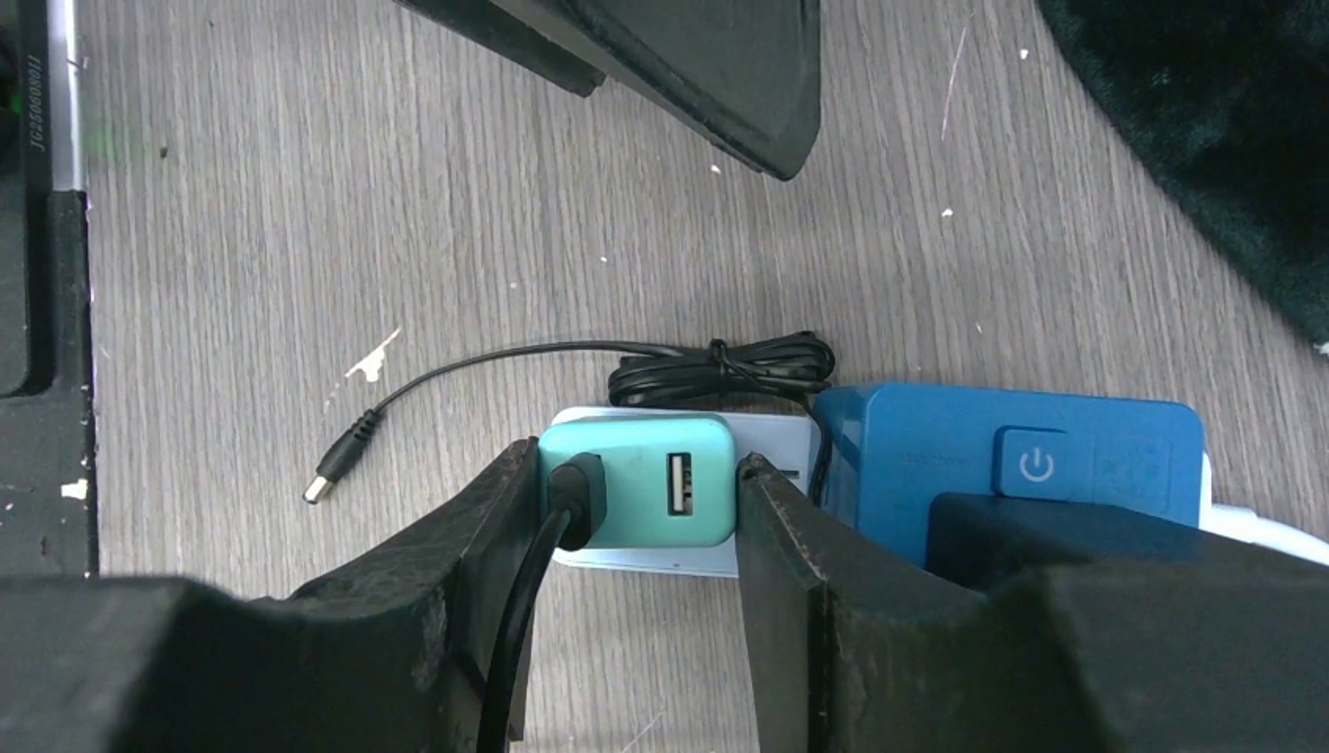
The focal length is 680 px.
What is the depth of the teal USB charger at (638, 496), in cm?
13.2
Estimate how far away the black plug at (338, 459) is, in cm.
21.9
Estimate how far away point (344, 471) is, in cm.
21.7
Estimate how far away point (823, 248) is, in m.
0.210
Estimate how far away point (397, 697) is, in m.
0.061
